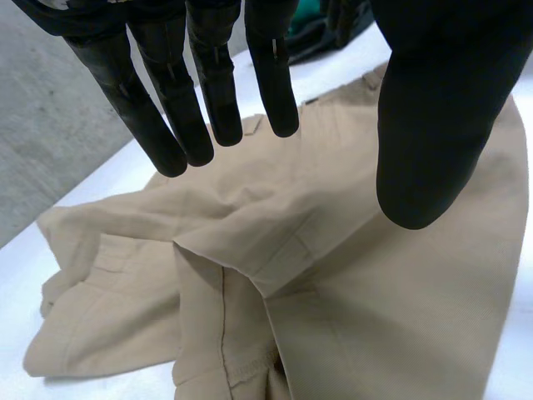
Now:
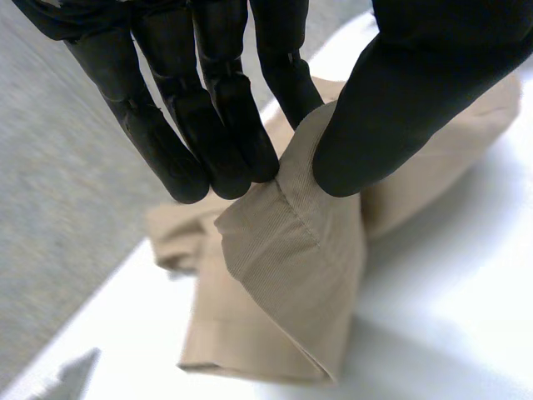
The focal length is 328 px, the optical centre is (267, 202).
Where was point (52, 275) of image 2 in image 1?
out of view
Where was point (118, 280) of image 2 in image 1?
out of view
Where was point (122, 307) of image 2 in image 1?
out of view
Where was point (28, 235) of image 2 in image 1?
out of view
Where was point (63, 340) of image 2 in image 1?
out of view
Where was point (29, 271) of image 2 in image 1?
out of view
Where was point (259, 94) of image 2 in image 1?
hidden
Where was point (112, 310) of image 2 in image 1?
out of view
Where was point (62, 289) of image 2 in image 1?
out of view
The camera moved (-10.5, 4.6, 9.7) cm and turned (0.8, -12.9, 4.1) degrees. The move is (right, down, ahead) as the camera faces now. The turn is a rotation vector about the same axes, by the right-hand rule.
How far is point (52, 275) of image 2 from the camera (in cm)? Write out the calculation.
Same point in image 1: out of view, so can't triangulate
Depth ≈ 53.7 cm
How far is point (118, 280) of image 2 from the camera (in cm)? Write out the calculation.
Same point in image 1: out of view, so can't triangulate
Depth ≈ 55.4 cm
